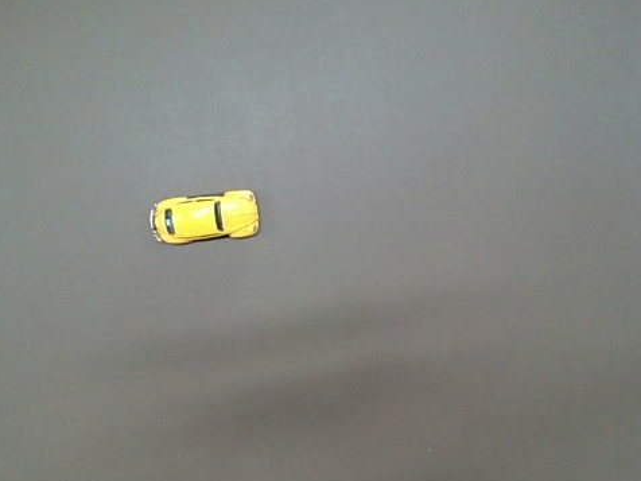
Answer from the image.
grip width for the yellow beetle car at 181,221:
43 mm.
the yellow beetle car at 181,221 long side:
111 mm.
